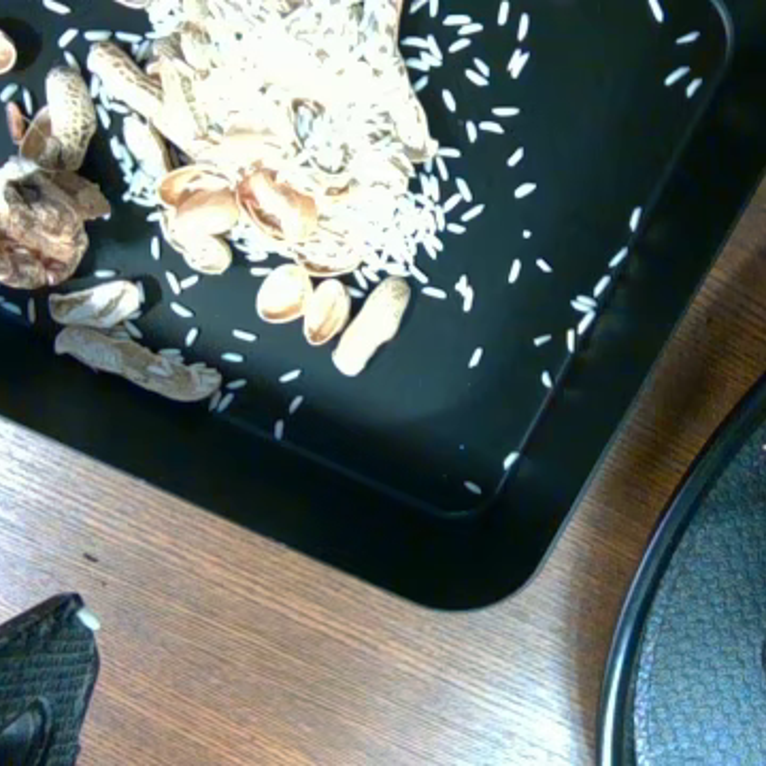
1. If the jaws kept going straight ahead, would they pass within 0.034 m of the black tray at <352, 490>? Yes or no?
no
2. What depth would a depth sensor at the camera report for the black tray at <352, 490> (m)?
The camera is 0.217 m from the black tray at <352, 490>.
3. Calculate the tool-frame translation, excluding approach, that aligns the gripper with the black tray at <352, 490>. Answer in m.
To line the gripper up with the black tray at <352, 490> in its own frame, it should move 0.025 m to the left and 0.053 m down.
